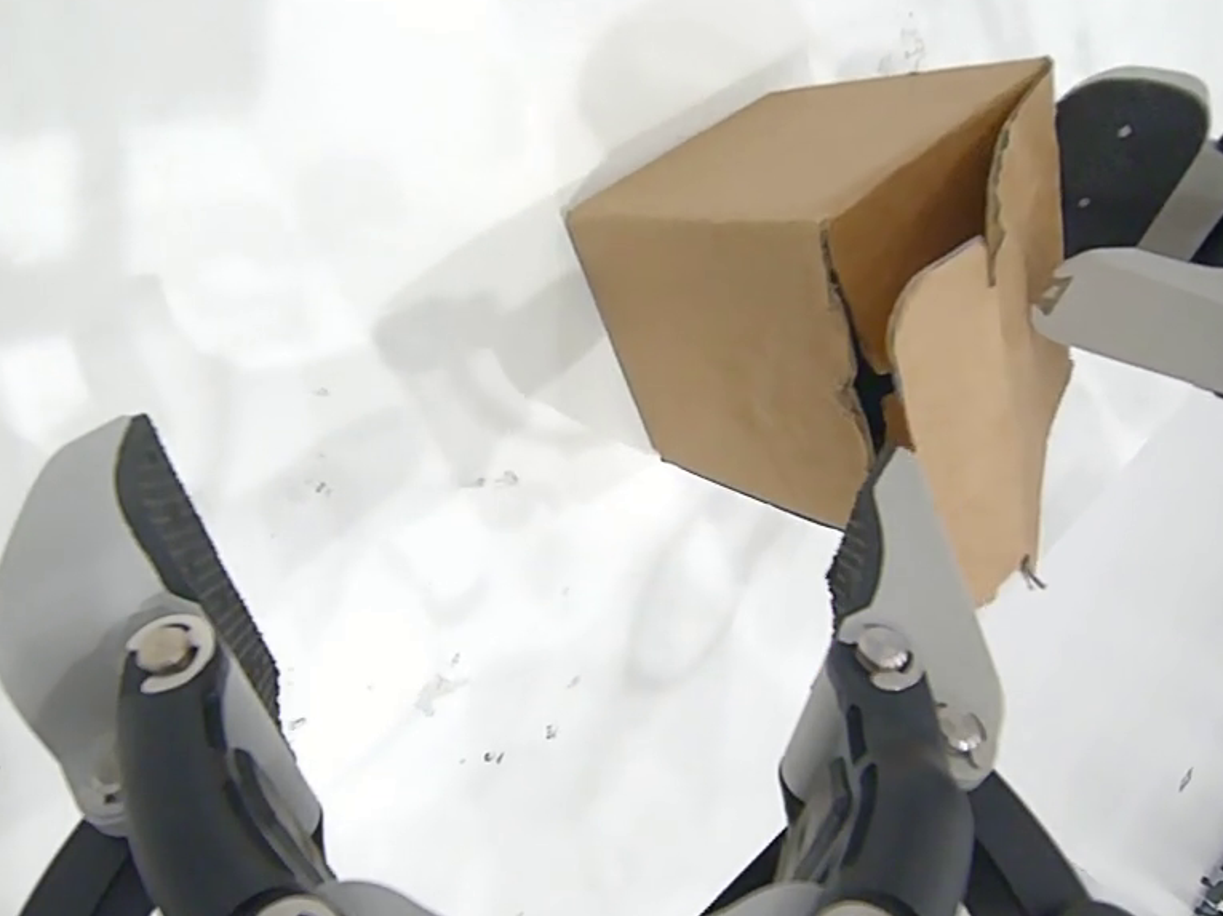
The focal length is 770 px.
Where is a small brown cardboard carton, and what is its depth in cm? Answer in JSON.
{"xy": [726, 280], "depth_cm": 16.0}
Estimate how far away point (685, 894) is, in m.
0.32
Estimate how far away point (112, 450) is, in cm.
9.3
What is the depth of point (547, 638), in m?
0.23
